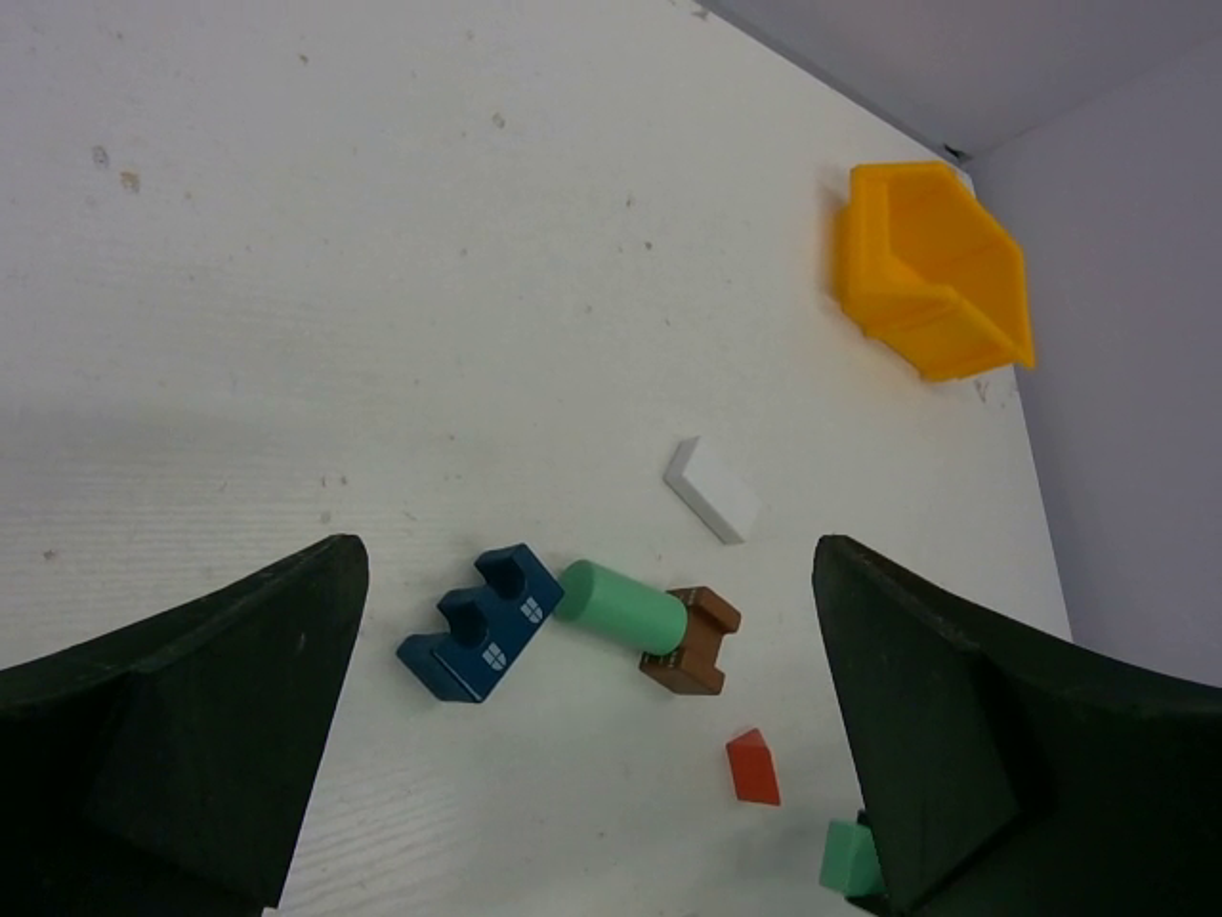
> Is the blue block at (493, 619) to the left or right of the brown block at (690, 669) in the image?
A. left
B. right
A.
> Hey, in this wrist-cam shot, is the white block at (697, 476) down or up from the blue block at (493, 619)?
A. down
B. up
B.
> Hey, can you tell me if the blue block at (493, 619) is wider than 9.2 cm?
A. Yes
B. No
B.
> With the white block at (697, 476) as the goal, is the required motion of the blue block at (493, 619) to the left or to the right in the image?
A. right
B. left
A.
